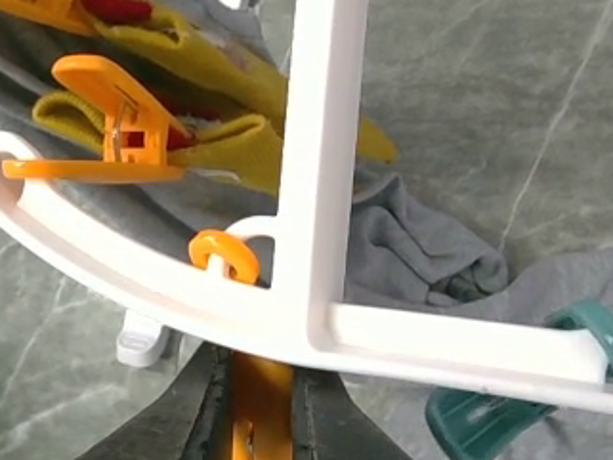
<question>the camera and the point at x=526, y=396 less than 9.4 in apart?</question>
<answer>Yes</answer>
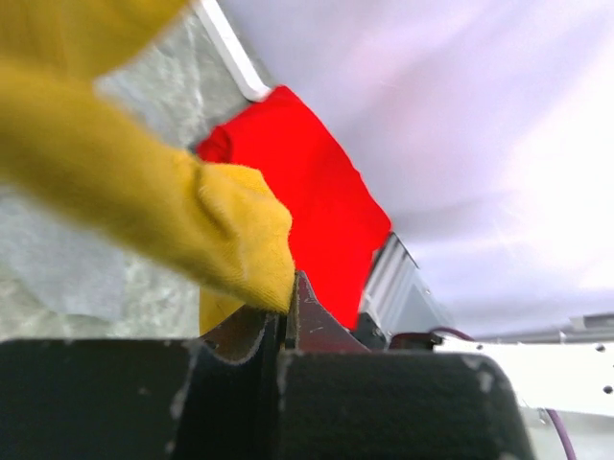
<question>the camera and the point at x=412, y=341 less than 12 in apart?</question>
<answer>No</answer>
